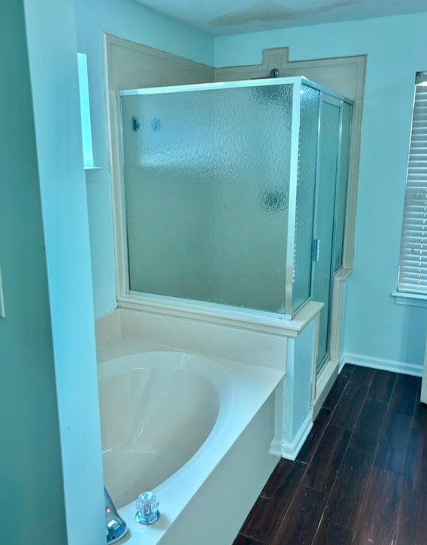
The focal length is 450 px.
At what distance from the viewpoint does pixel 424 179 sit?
2.88 metres

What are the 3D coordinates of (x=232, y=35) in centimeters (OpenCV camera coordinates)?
(13, -159, 302)

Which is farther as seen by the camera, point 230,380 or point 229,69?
point 229,69

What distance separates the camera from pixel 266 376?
218 cm

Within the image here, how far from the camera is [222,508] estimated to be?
1693 millimetres

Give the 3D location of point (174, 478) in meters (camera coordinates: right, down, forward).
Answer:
(-0.13, 0.69, 1.53)

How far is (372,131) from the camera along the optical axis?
2902 millimetres

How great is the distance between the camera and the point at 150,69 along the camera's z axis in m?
2.46

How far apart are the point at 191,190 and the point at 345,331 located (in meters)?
1.60

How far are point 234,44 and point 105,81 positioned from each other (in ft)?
4.14

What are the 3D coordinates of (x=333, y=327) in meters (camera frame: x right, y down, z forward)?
(0.80, 0.37, 3.05)

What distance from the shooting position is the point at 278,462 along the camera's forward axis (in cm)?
227

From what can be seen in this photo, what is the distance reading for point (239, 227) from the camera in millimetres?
2345

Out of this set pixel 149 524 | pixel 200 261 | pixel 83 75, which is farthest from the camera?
pixel 200 261

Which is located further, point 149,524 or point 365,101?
point 365,101

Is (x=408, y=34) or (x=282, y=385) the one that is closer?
(x=282, y=385)

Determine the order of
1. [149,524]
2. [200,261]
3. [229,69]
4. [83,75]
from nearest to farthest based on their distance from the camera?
[149,524]
[83,75]
[200,261]
[229,69]

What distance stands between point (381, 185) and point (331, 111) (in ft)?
2.23

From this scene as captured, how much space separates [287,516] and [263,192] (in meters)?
1.45

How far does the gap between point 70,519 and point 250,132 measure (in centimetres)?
178

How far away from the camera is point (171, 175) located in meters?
2.43

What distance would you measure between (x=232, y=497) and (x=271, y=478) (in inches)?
17.4

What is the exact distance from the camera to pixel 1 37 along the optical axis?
74 cm
